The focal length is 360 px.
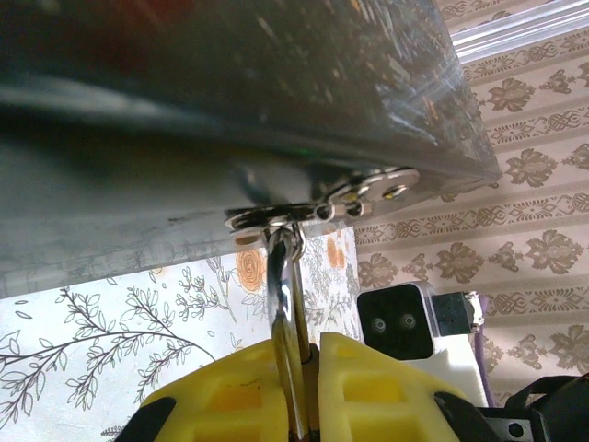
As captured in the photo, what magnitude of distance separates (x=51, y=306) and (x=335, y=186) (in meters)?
0.123

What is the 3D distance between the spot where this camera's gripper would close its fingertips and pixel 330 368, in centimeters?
2.3

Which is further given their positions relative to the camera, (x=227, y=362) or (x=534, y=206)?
(x=534, y=206)

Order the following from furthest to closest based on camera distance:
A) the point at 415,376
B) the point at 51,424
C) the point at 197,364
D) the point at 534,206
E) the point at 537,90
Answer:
the point at 537,90, the point at 534,206, the point at 197,364, the point at 51,424, the point at 415,376

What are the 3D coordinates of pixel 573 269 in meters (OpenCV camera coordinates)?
(0.407, 0.070, 0.523)

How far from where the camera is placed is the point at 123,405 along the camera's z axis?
154mm

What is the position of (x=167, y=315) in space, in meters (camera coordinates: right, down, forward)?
(-0.068, 0.049, 0.186)

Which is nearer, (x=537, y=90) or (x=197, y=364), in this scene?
(x=197, y=364)

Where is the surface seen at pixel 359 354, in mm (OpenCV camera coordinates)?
(13, 29, 78)

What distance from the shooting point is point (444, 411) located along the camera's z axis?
5.7 cm

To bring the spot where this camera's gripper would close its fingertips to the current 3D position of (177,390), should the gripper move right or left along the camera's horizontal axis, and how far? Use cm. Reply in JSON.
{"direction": "left", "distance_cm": 2.4}

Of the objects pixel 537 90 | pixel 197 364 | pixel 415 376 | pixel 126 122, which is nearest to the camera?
pixel 126 122

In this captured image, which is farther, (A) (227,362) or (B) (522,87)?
(B) (522,87)

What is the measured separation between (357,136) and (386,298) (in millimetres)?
163

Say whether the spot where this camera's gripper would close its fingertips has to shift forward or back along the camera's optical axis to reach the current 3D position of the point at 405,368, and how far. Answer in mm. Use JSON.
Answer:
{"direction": "back", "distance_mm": 23}

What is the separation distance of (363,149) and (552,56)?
2.467 feet

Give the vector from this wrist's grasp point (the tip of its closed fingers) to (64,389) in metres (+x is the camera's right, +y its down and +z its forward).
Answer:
(-0.089, 0.028, 0.039)

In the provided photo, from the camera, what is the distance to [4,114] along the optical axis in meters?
0.032

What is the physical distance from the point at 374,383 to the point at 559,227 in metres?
0.610

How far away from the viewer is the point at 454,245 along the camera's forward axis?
598 mm

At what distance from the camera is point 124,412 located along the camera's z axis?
0.154 metres

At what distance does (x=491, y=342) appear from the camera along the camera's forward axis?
1.768 feet

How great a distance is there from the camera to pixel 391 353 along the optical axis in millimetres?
201

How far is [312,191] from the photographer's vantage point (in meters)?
0.072

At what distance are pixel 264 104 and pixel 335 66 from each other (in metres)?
0.021

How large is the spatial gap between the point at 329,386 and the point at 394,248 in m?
0.595

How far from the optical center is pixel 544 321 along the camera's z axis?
520 mm
